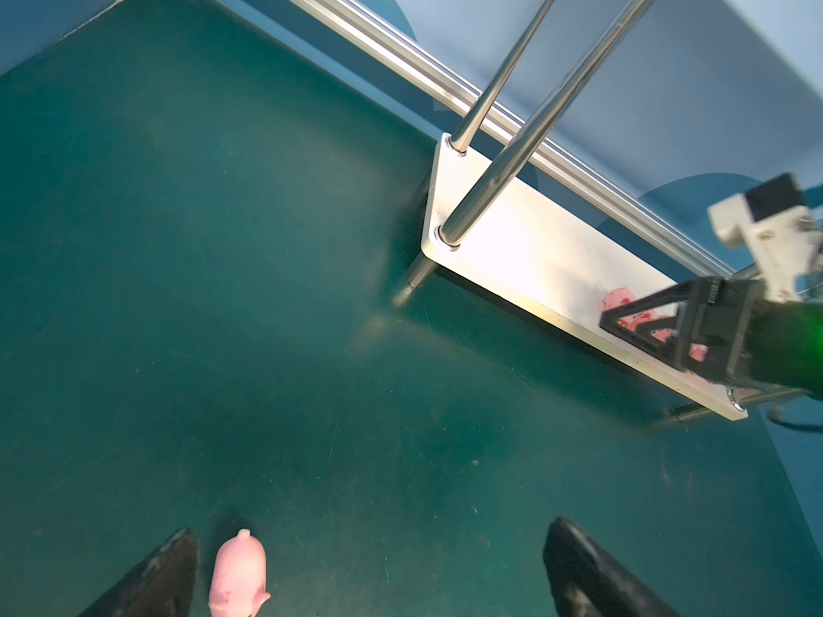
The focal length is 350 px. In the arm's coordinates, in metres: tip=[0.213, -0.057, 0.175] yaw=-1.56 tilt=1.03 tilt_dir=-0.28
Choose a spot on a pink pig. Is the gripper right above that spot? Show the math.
Pink pig: pixel (237, 594)
Spot straight below the gripper: (262, 540)
Gap right in the image ≈ -0.012 m
Gap up in the image ≈ -0.024 m
Image right, in the arm's axes = (cos(yaw), sin(yaw)) = (cos(-1.56), sin(-1.56)) = (0.011, -1.000)
Image up, in the arm's axes = (-sin(yaw), cos(yaw)) = (1.000, 0.011)
Move = gap right · image right + gap up · image up = -0.012 · (0.011, -1.000) + (-0.024) · (1.000, 0.011) = (-0.024, 0.012) m
New position = tip + move = (0.213, -0.057) + (-0.024, 0.012) = (0.189, -0.045) m
Distance to move = √((-0.024)² + 0.012²) = 0.027 m
Lined up (within 0.02 m)? 0.027 ≥ 0.02, so no
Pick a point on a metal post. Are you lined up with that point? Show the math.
Metal post: pixel (532, 133)
Spot straight below the gripper: (262, 540)
Gap right in the image ≈ 0.126 m
Gap up in the image ≈ 0.233 m
Image right, in the arm's axes = (cos(yaw), sin(yaw)) = (cos(-1.56), sin(-1.56)) = (0.011, -1.000)
Image up, in the arm's axes = (-sin(yaw), cos(yaw)) = (1.000, 0.011)
Move = gap right · image right + gap up · image up = 0.126 · (0.011, -1.000) + 0.233 · (1.000, 0.011) = (0.234, -0.123) m
New position = tip + move = (0.213, -0.057) + (0.234, -0.123) = (0.447, -0.180) m
Distance to move = √(0.234² + (-0.123)²) = 0.264 m
Lined up (within 0.02 m)? 0.264 ≥ 0.02, so no
